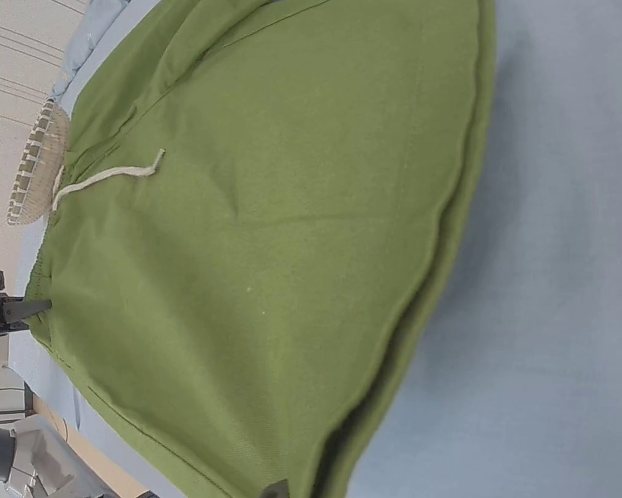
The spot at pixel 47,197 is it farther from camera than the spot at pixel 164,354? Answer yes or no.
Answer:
yes
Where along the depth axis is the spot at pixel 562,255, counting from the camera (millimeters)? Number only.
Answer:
88
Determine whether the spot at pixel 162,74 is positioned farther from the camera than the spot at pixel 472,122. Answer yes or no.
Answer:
yes
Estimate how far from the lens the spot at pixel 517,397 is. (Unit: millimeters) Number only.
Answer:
83
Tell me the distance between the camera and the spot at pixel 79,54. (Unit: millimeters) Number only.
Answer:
797
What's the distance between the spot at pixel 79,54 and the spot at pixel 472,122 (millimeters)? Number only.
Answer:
1171
